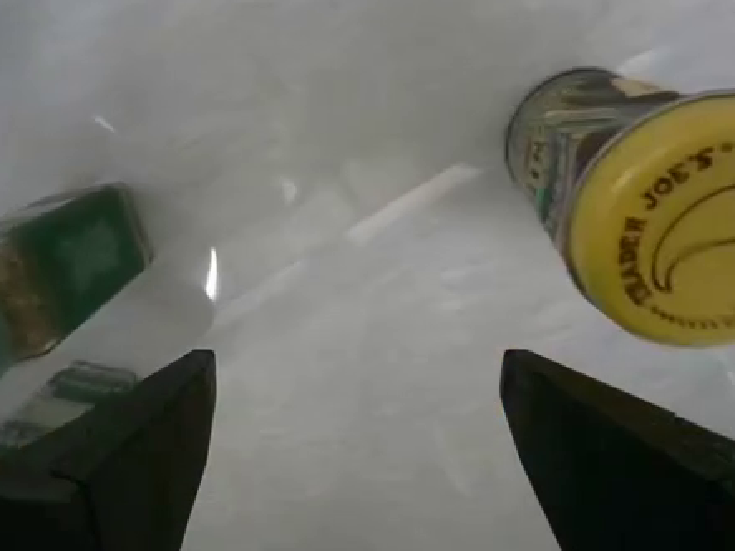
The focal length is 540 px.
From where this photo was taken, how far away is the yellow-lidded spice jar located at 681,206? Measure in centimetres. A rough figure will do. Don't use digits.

Eleven centimetres

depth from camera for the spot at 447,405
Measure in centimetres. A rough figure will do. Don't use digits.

Twenty-six centimetres

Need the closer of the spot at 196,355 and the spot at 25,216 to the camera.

The spot at 196,355

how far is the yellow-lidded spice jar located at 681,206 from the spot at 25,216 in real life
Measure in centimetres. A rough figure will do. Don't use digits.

Twenty centimetres

